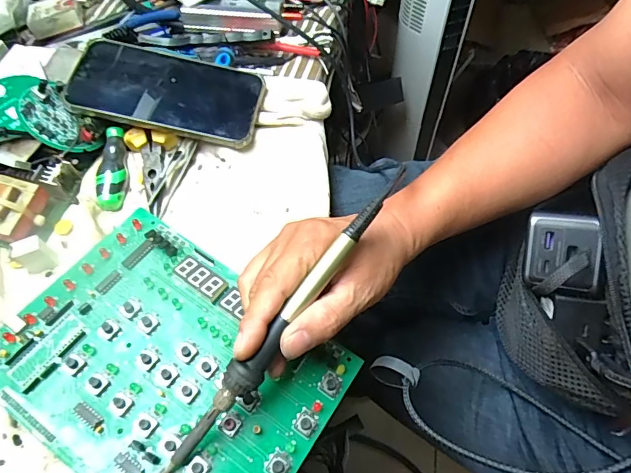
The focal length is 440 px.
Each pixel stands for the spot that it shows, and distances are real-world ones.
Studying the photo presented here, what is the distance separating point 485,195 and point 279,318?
0.612 ft

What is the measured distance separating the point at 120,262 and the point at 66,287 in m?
0.040

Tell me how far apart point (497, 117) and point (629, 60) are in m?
0.090

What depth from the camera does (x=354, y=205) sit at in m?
0.415

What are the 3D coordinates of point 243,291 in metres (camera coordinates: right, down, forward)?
(-0.049, 0.037, 0.294)

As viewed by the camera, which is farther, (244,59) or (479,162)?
(244,59)

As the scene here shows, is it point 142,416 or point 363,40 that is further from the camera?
point 363,40

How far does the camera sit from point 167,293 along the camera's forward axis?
0.323 m

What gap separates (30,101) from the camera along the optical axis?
14.09 inches

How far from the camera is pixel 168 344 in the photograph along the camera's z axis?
0.304m

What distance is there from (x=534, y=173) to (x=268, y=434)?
0.889 feet

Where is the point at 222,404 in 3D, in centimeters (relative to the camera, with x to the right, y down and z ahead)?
(-5.6, 10.1, 26.1)

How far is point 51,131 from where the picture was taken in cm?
35.9

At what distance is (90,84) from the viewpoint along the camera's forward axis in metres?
0.372

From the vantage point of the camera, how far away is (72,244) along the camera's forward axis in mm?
355

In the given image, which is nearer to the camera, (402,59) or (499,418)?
(499,418)

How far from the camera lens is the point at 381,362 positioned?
0.333m

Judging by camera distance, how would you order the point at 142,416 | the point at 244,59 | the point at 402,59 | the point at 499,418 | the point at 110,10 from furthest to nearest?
the point at 402,59
the point at 110,10
the point at 244,59
the point at 499,418
the point at 142,416

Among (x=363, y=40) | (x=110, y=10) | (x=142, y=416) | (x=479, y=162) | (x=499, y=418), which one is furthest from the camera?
(x=363, y=40)

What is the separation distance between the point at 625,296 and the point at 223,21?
432 mm

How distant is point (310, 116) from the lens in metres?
0.410

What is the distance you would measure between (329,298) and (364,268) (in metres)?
0.033

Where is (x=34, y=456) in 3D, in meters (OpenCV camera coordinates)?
(-0.178, 0.139, 0.275)
